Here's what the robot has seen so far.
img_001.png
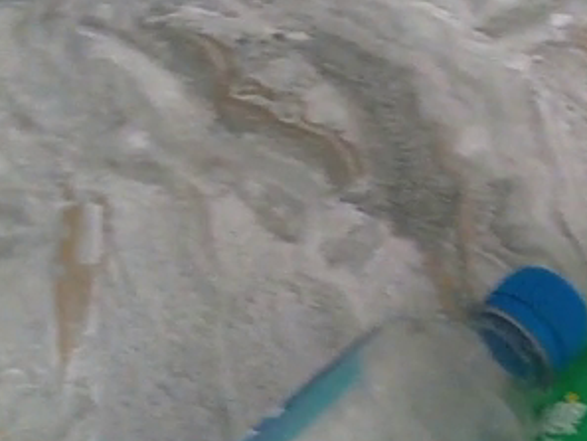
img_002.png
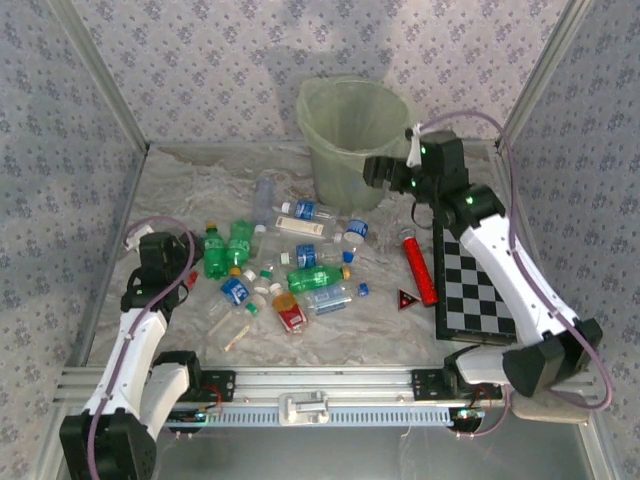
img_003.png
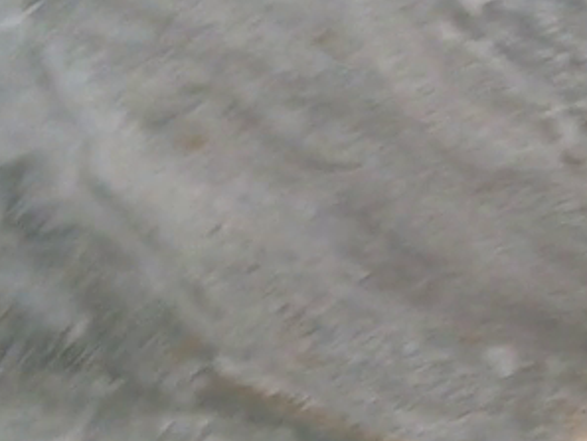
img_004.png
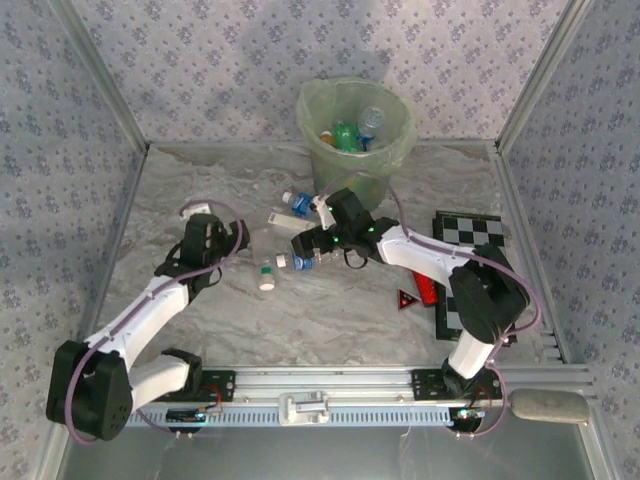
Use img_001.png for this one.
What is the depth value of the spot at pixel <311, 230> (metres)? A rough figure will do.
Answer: Around 0.25 meters.
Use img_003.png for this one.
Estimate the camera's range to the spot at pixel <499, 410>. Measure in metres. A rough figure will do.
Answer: 0.23 meters, roughly.
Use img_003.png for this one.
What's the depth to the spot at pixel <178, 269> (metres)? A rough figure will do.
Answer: That's 0.24 meters.
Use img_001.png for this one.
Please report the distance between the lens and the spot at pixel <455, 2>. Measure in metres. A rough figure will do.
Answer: Close to 0.30 meters.
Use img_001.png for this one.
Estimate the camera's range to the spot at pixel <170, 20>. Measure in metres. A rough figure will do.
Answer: I'd say 0.28 meters.
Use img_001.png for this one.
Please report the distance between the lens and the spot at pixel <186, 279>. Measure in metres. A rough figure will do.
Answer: Estimated at 0.24 meters.
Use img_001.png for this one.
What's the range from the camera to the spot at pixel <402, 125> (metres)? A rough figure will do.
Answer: 0.27 meters, roughly.
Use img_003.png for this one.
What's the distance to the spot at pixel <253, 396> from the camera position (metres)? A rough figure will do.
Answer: 0.22 meters or so.
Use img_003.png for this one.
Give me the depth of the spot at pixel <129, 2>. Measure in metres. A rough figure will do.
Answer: 0.28 meters, roughly.
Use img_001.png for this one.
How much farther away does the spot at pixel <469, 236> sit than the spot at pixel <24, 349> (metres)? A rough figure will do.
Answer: By about 0.03 meters.
